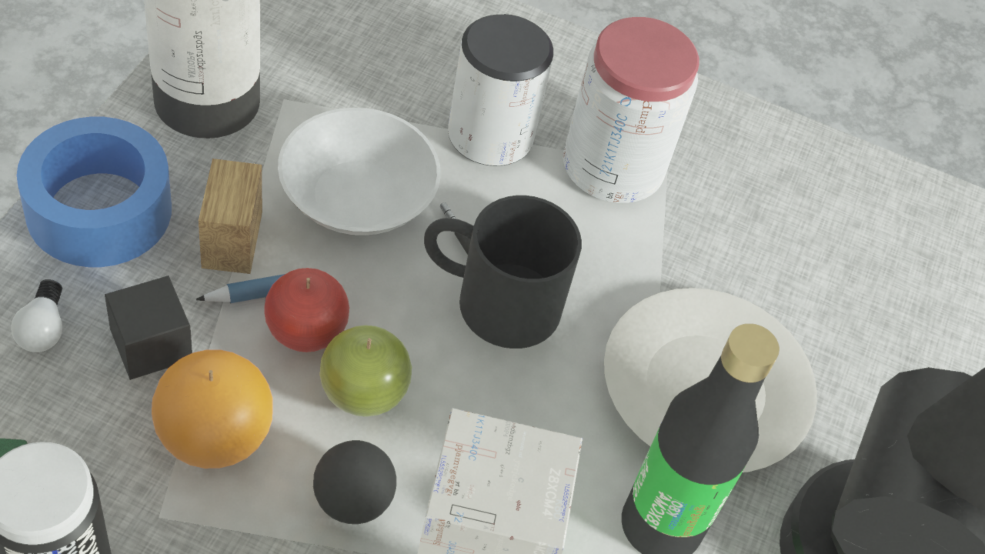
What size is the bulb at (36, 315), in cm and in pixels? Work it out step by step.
Real size ~ 4.5 cm
Endpoints: (36, 292), (36, 352)
Apparent size = 352 - 292 = 60 px
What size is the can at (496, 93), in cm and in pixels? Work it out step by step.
Real size ~ 12.6 cm
Endpoints: (481, 164), (514, 15)
Apparent size = sqrt((514 - 481)**2 + (164 - 15)**2) = 153 px
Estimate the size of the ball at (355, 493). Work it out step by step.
Real size ~ 5.5 cm
Endpoints: (355, 440), (355, 523)
Apparent size = 523 - 440 = 83 px
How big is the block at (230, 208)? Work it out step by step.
Real size ~ 8.3 cm
Endpoints: (223, 270), (237, 161)
Apparent size = sqrt((237 - 223)**2 + (270 - 161)**2) = 110 px
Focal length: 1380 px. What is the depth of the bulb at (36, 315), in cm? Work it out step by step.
Depth = focal length * real size / apparent size = 1380 * 4.5 / 60 = 103.5 cm
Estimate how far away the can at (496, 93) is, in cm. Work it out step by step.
Depth = focal length * real size / apparent size = 1380 * 12.6 / 153 = 113.6 cm
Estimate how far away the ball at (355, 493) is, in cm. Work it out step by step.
Depth = focal length * real size / apparent size = 1380 * 5.5 / 83 = 91.4 cm
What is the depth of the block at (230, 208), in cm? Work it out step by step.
Depth = focal length * real size / apparent size = 1380 * 8.3 / 110 = 104.1 cm
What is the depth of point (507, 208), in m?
1.039
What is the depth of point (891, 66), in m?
2.526
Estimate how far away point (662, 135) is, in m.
1.089
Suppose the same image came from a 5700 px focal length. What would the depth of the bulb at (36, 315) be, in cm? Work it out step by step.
Depth = focal length * real size / apparent size = 5700 * 4.5 / 60 = 427.5 cm
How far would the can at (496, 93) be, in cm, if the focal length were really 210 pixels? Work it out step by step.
Depth = focal length * real size / apparent size = 210 * 12.6 / 153 = 17.3 cm
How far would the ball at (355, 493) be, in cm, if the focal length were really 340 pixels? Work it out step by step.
Depth = focal length * real size / apparent size = 340 * 5.5 / 83 = 22.5 cm
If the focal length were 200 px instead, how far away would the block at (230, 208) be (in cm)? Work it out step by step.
Depth = focal length * real size / apparent size = 200 * 8.3 / 110 = 15.1 cm
